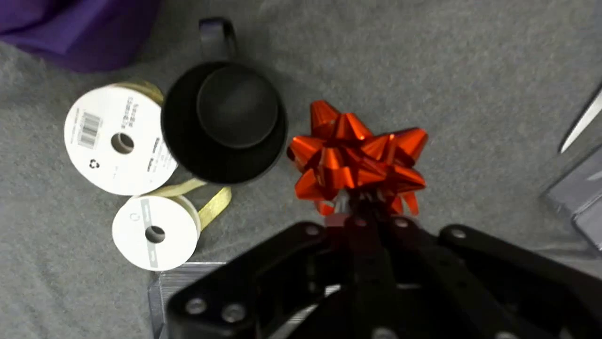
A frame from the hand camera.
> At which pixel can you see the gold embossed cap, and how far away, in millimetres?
No gold embossed cap in view, so I can't say.
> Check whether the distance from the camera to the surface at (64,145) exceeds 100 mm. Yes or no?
Yes
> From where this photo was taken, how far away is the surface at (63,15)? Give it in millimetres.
215 mm from the camera.
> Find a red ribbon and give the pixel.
(360,156)
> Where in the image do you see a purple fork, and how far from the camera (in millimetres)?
The camera can't see the purple fork from here.
